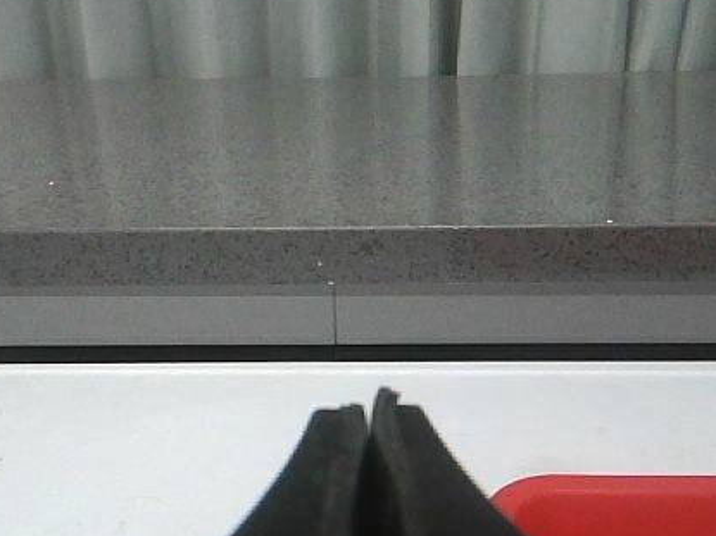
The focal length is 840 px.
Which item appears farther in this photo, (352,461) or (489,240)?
(489,240)

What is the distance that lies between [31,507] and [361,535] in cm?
39.5

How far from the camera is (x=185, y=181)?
25.91 inches

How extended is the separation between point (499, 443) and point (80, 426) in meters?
0.250

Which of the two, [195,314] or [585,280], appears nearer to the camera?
[585,280]

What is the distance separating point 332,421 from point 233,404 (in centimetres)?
42.9

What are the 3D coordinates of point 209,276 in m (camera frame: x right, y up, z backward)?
(-0.098, -0.006, -0.560)

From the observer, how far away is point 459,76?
3.589ft

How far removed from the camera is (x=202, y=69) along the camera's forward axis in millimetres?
1113

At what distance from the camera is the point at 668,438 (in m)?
0.480

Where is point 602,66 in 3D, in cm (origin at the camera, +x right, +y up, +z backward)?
(31.3, 25.8, -108.0)

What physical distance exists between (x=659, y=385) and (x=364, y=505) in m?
0.472

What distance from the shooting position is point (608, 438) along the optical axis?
48.2cm

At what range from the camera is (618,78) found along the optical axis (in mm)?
1037

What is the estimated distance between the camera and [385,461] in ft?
0.328

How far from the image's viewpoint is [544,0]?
107.6 centimetres

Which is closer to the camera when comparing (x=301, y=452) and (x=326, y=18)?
(x=301, y=452)

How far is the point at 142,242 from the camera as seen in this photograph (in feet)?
1.814

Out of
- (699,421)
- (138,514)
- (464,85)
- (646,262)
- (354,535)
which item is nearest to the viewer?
(354,535)

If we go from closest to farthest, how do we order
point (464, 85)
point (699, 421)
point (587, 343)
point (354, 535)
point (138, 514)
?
point (354, 535)
point (138, 514)
point (699, 421)
point (587, 343)
point (464, 85)

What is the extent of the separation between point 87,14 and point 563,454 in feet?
2.917

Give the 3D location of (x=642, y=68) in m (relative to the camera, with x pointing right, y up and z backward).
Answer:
(0.364, 0.256, -1.084)

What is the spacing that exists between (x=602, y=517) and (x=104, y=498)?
9.88 inches
